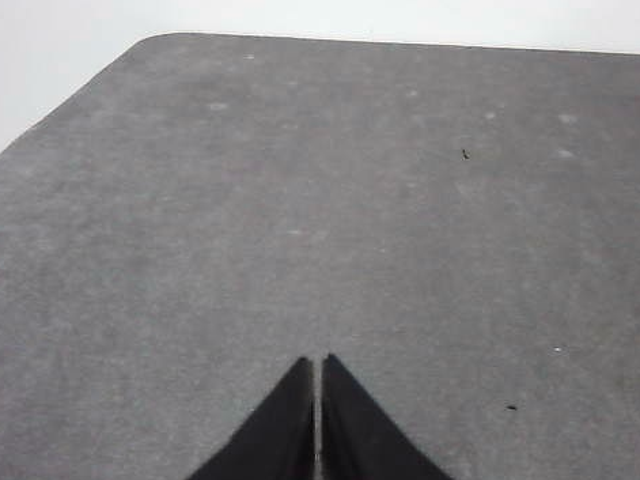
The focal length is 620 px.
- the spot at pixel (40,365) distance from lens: 0.279 m
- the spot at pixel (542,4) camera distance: 0.659 m
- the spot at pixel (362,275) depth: 0.341 m
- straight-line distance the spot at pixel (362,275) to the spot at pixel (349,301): 0.024 m
